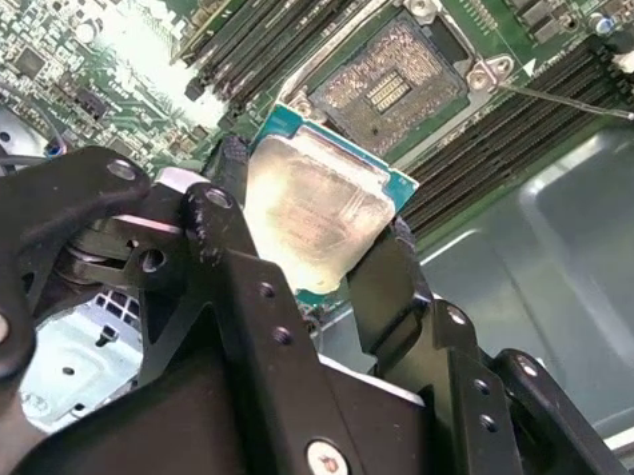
how much farther the board at 150,40 is than pixel 497,374 (cm) = 12.6
point-to-point distance pixel 631,424–the cpu at 310,220 (cm) = 12.5
proximity winner the cpu at 310,220 vs pixel 298,15 = cpu at 310,220
